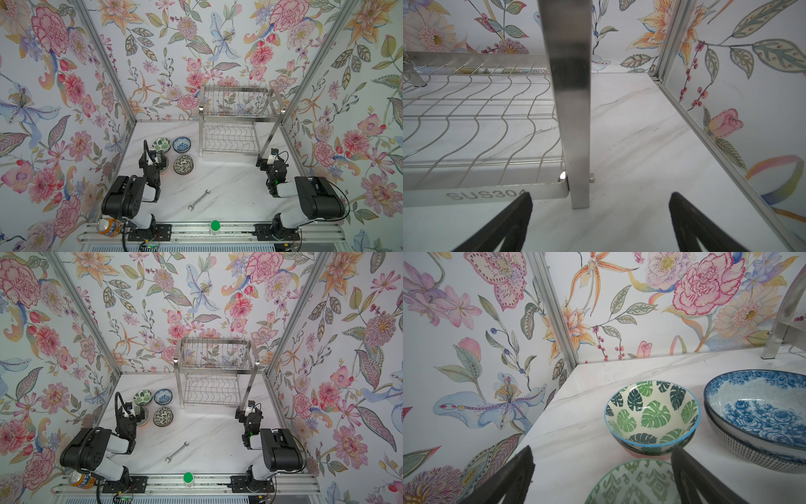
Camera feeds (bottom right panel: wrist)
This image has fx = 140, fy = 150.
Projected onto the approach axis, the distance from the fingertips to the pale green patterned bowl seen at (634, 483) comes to 8 millimeters.
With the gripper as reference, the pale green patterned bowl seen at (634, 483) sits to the right.
